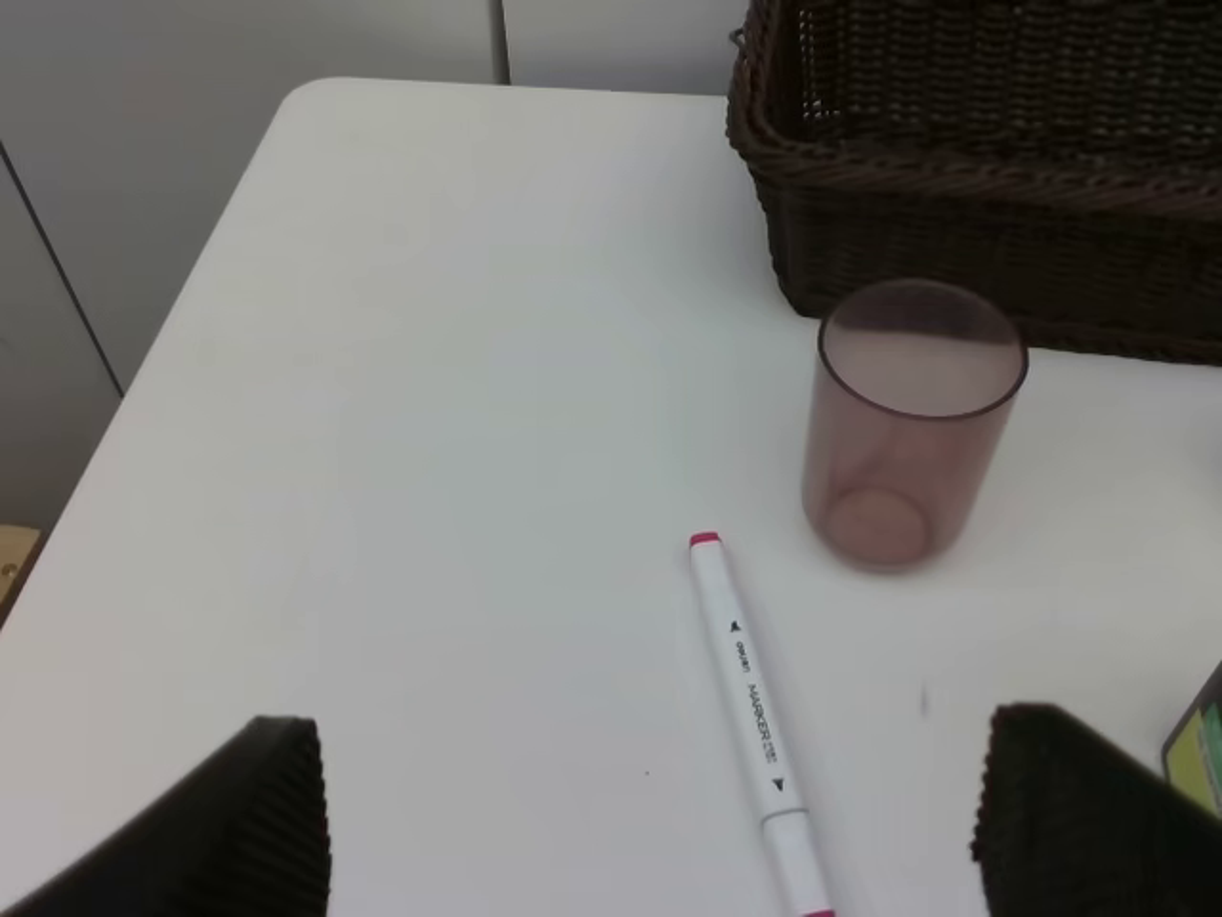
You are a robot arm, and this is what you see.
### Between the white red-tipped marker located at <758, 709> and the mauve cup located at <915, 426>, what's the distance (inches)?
3.9 inches.

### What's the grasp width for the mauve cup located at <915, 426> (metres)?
0.059 metres.

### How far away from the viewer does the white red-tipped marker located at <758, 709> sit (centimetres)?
36.1 centimetres.

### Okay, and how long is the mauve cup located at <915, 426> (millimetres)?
100 millimetres.

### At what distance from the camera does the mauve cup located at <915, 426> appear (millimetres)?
343 millimetres.

